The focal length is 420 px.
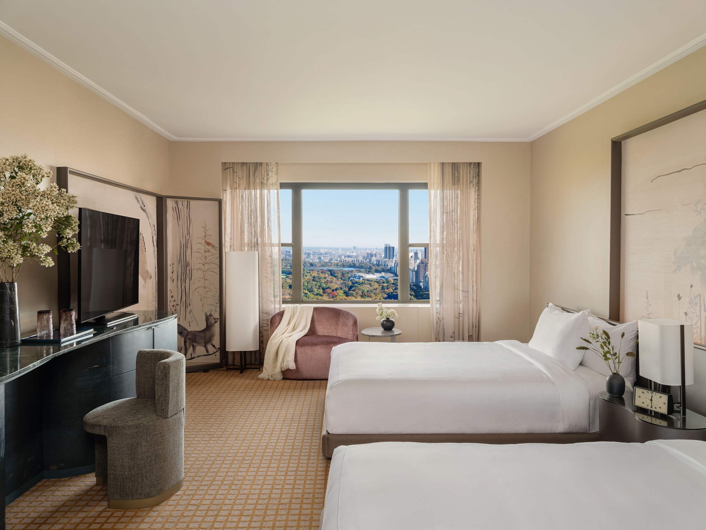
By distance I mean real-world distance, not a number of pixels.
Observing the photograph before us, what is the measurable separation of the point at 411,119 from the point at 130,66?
8.67 feet

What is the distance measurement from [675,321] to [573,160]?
2.39 m

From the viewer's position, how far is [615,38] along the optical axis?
2746mm

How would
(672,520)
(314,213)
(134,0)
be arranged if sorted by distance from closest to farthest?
1. (672,520)
2. (134,0)
3. (314,213)

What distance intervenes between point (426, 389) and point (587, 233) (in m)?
2.49

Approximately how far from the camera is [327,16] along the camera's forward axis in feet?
8.12

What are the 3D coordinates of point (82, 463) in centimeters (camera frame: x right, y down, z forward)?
(-176, 129, 273)

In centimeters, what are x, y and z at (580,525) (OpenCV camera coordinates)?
(70, 80, 130)

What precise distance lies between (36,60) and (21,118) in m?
0.49

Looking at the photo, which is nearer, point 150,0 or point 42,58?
point 150,0

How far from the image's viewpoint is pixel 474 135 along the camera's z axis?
5.10 meters

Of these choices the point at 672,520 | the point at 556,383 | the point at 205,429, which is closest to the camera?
the point at 672,520

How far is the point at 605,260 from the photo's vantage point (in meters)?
3.79

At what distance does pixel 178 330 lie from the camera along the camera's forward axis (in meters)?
4.95

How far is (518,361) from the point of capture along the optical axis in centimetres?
328

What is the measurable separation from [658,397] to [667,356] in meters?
0.23

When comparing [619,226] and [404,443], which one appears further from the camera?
[619,226]

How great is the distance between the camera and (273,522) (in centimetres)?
224

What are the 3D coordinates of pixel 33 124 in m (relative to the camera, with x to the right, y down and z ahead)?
(-2.19, -0.96, 2.88)

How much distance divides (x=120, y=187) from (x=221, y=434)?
8.04ft

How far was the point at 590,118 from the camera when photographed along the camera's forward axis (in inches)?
158

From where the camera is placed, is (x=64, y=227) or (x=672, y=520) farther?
(x=64, y=227)

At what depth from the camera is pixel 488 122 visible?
4598mm
